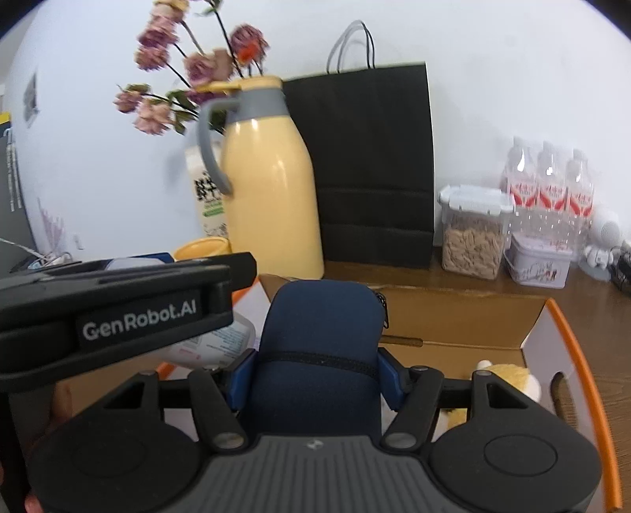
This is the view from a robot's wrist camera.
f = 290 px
### Am I right that pixel <534, 269> is closer to the camera than pixel <309, 330>, or not?
no

### depth check: pixel <250, 243> vs pixel <193, 386>, which is farther
Use a full sentence.
Given pixel <250, 243> and pixel <193, 386>, the farther one from the lens is pixel <250, 243>.

### Given pixel <336, 364> and pixel <515, 148>, return the one farther from the camera. Use a full sentence.
Between pixel <515, 148> and pixel <336, 364>, the one that lies farther from the camera is pixel <515, 148>.

### What's the camera's distance to pixel <374, 42>? Tell me briefly.
The camera's distance to pixel <374, 42> comes out to 39.9 centimetres.

### Now find how far pixel <374, 42> is from pixel <336, 364>. Use a full sentence.
The vector from pixel <336, 364> to pixel <374, 42> has a length of 56.7 centimetres.

### What is the Euclidean distance between pixel <515, 148> and pixel <534, 269>? Use a full sentence.
The vector from pixel <515, 148> to pixel <534, 269> has a length of 21.5 centimetres.

